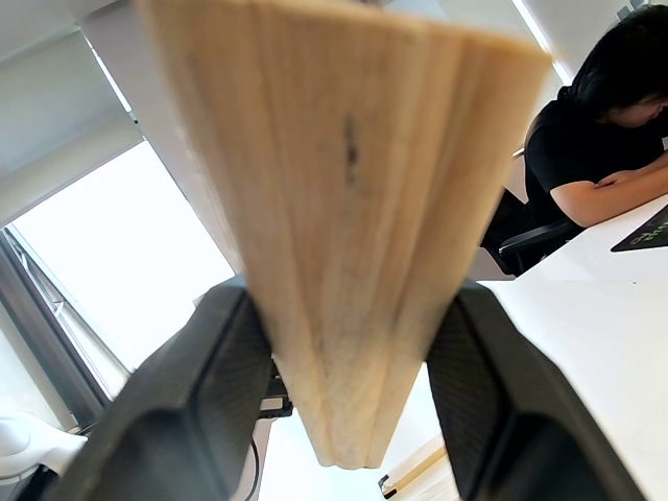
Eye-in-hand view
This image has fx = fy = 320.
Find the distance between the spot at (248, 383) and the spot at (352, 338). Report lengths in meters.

Straight line: 0.026 meters.

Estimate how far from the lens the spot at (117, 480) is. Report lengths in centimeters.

Estimated at 4.8 centimeters.

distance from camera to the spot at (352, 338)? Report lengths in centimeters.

The depth is 7.7 centimeters.

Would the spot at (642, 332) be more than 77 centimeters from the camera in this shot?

no

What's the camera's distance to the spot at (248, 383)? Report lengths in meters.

Maybe 0.072 meters.

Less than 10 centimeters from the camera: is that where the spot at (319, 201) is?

yes

